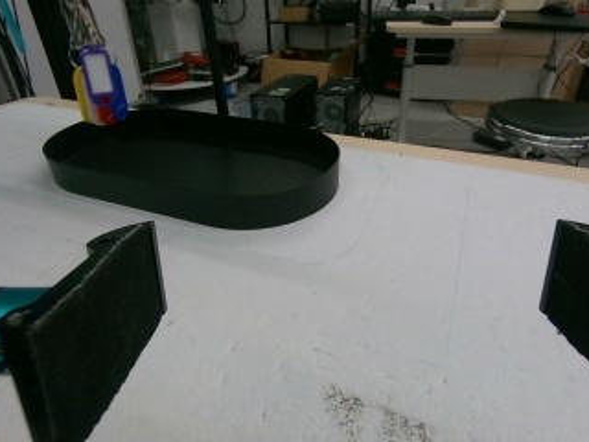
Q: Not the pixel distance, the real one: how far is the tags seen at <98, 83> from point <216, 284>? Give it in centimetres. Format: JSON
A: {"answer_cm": 17.4}
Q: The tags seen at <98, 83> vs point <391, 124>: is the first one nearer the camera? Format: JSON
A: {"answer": true}
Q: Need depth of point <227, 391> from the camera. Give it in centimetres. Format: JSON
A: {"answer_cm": 19.3}
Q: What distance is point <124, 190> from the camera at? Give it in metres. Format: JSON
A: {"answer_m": 0.334}
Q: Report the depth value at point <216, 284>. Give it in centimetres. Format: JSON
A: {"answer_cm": 25.8}
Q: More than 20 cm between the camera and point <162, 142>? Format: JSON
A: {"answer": true}
